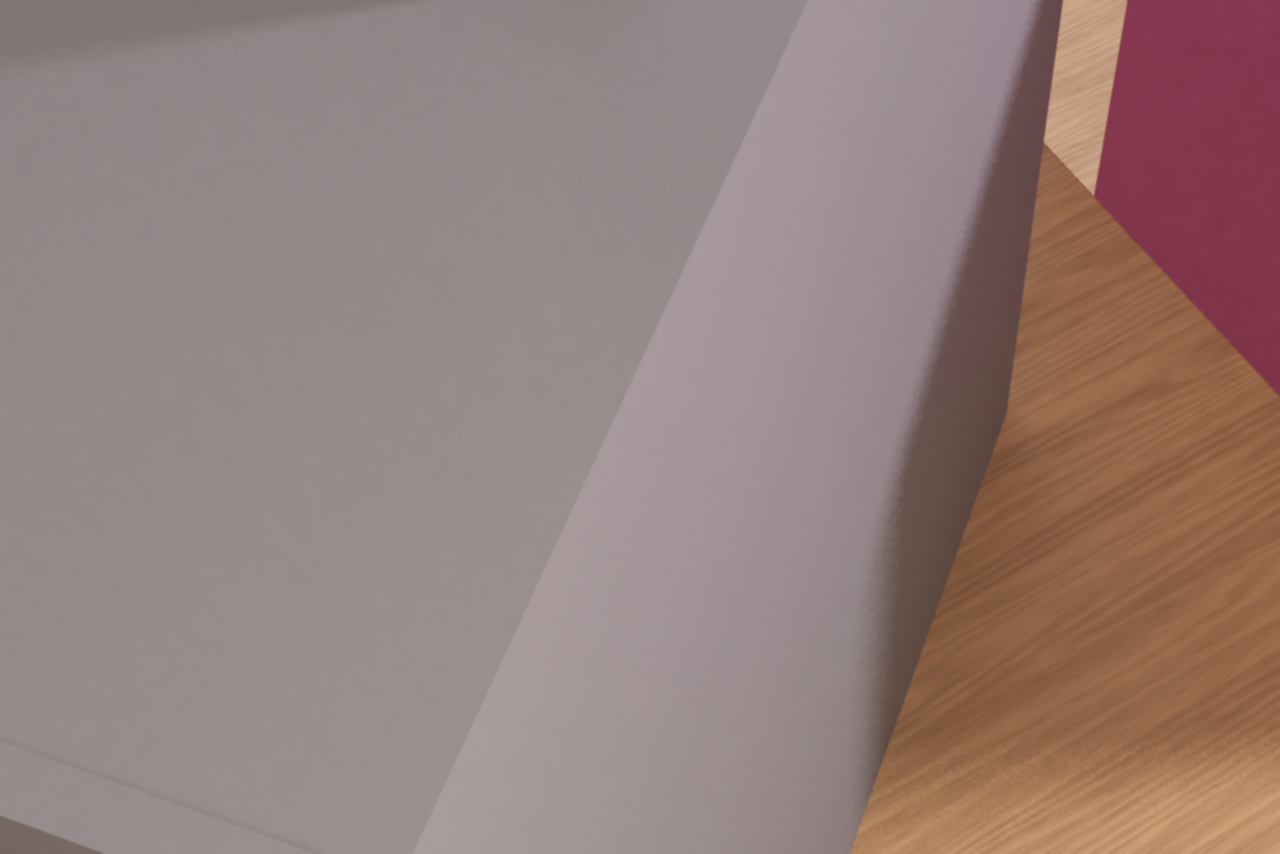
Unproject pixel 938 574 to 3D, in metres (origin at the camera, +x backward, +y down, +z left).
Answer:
(-0.951, 0.062, -0.126)

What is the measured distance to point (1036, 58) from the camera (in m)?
0.785

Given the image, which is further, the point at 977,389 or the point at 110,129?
the point at 977,389

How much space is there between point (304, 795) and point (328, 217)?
11.4cm

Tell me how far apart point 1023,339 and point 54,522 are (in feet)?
2.418

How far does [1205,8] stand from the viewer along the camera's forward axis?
1.205 metres

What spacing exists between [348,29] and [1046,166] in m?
0.727

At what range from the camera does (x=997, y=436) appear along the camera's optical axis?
3.369ft

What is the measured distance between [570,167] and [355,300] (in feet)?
0.156

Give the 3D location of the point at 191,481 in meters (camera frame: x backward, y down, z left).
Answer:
(-0.382, 0.009, 0.076)

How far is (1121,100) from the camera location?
4.369ft

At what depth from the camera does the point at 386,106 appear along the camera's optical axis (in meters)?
0.426

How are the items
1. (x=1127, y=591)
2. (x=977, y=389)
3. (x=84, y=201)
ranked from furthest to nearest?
(x=1127, y=591) → (x=977, y=389) → (x=84, y=201)

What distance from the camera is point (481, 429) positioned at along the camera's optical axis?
385mm

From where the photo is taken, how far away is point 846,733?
2.640ft

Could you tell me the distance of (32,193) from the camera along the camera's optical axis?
0.419 metres

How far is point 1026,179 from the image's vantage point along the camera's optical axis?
2.809 ft

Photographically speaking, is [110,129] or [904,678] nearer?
[110,129]

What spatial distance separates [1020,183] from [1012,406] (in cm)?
21.6

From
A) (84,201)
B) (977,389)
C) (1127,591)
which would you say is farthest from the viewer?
(1127,591)

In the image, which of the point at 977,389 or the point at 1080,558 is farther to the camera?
the point at 1080,558

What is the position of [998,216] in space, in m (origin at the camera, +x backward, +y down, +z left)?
(-0.806, -0.075, -0.129)

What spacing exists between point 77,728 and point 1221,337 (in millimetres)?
788
